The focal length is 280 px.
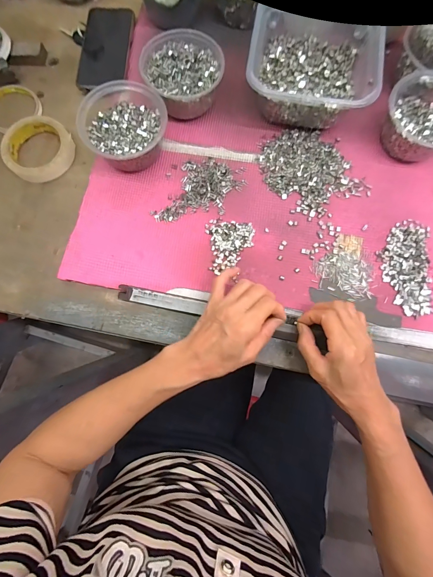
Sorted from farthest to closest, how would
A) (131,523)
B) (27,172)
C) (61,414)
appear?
(27,172) → (61,414) → (131,523)

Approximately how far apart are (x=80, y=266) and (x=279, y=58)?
0.427 metres

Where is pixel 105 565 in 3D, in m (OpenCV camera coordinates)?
(-0.082, 0.204, 0.209)

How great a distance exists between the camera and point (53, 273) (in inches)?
15.43

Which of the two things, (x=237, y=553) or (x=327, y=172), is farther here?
(x=327, y=172)

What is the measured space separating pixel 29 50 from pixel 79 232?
0.335 metres

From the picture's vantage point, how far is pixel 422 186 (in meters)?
0.412

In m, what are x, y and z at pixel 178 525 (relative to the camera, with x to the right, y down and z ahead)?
(-0.036, 0.225, 0.269)

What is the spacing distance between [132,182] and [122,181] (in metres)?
0.015

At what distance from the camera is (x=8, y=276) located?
395 mm

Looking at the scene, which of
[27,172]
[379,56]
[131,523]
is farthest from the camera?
[27,172]

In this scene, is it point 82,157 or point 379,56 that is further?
point 82,157

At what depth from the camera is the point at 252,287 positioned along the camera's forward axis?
326 millimetres

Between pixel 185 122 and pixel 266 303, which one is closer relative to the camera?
pixel 266 303

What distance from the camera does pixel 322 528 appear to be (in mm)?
450

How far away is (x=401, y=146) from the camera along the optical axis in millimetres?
390

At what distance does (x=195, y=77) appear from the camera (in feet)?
1.353

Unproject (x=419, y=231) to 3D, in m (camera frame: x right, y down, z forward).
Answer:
(0.284, -0.081, 0.396)

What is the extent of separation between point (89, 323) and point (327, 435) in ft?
1.401

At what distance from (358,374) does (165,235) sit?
295 mm

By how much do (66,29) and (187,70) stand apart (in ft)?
0.842

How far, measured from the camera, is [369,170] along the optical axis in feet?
1.370

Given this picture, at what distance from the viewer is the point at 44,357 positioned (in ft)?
3.374
